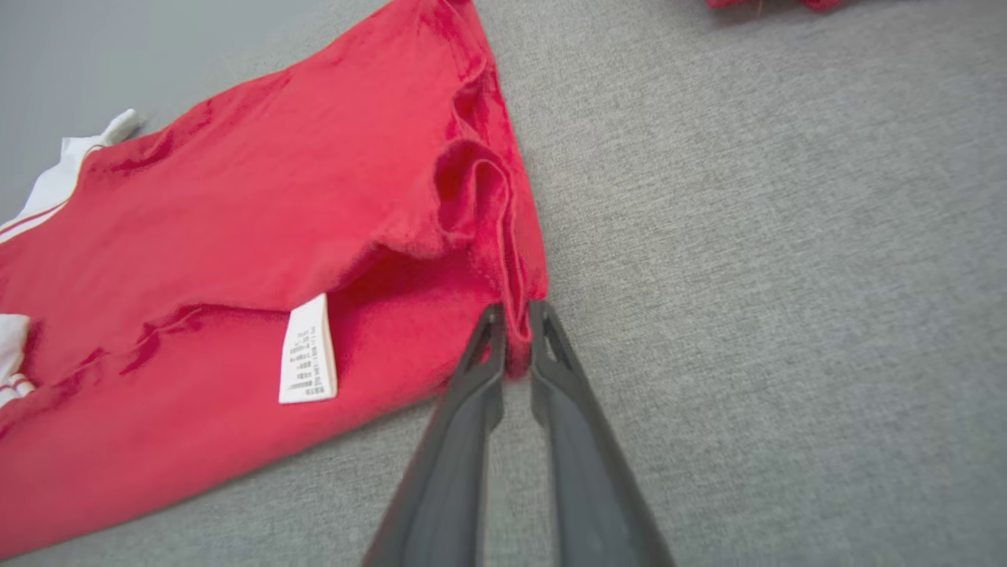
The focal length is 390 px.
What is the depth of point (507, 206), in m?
0.14
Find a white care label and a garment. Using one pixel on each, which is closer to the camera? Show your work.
White care label: at (309, 361), depth ≈ 13.3 cm
Garment: at (333, 182), depth ≈ 17.7 cm
Compare the depths: 13.3 < 17.7
Closer: white care label
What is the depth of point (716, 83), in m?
0.15
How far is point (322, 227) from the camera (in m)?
0.17
